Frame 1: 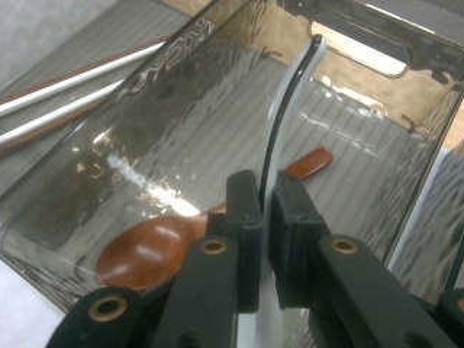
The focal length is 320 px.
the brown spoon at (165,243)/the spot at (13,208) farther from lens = The brown spoon at (165,243).
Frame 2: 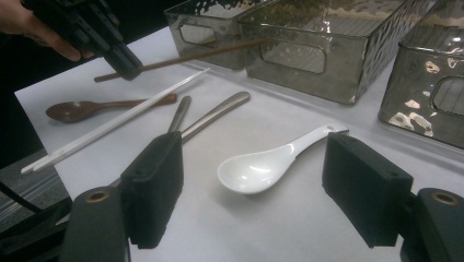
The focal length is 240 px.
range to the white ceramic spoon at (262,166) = 20.2 centimeters.
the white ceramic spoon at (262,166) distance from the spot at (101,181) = 16.1 centimeters.
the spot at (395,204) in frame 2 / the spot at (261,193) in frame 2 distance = 13.4 centimeters.
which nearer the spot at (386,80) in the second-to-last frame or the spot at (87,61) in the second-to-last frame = The spot at (386,80) in the second-to-last frame.
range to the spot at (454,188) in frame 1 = 19.2 centimeters.
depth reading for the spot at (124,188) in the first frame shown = 23.3 centimeters.
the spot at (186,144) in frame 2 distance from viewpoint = 25.3 centimeters.
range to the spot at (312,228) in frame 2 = 16.7 centimeters.
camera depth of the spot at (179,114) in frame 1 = 24.3 centimeters.
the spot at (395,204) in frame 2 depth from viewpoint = 6.7 centimeters.
